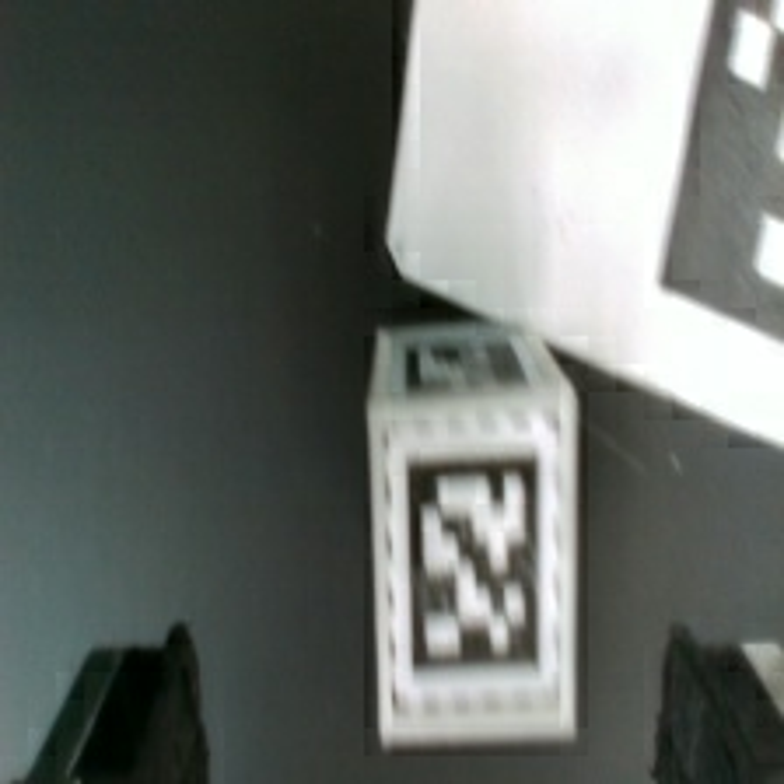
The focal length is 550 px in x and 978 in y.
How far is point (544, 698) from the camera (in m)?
0.09
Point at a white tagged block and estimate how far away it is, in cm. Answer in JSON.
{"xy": [474, 425], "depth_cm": 8.3}
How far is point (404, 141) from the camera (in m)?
0.11
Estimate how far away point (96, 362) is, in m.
0.11
